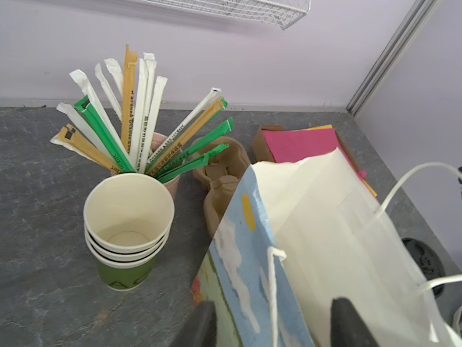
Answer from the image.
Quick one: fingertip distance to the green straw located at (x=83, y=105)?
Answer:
10.6 in
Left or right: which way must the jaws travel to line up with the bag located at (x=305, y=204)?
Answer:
right
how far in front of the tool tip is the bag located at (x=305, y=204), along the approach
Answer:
8.5 in
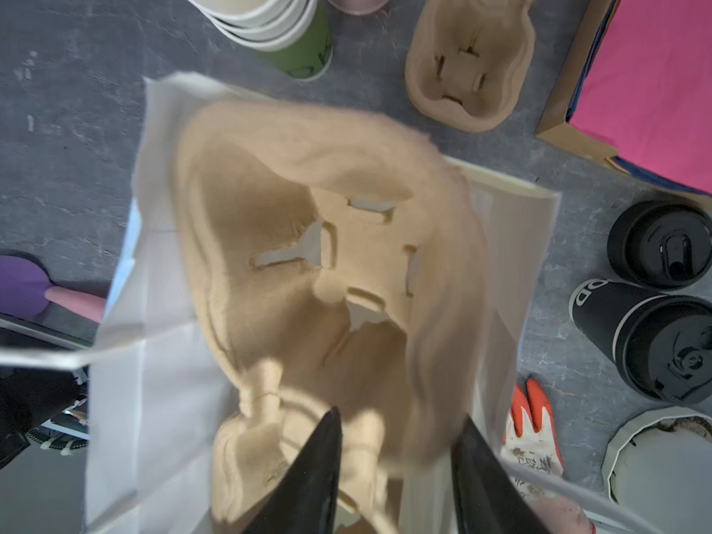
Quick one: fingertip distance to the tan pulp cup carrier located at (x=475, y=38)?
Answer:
12.7 in
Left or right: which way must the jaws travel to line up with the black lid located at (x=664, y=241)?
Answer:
right
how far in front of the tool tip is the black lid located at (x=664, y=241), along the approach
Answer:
8.4 in
